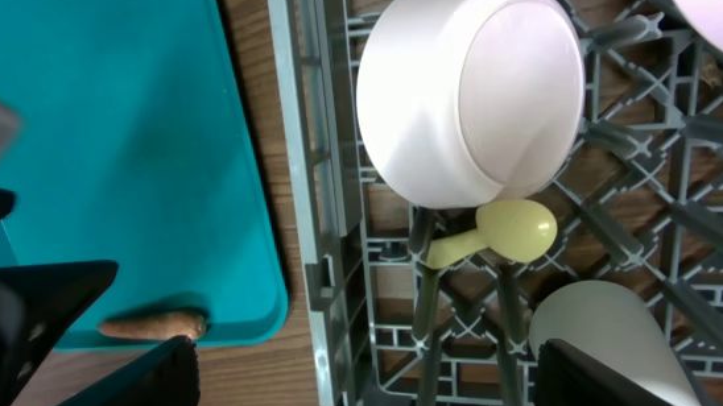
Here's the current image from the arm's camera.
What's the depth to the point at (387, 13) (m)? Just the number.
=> 0.192
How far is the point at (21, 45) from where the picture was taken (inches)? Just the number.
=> 14.0
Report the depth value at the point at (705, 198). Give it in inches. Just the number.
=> 10.1
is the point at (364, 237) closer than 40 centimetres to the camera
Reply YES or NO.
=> YES.
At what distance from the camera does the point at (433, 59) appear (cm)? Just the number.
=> 16.9
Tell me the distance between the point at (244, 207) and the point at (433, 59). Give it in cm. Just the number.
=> 22.3
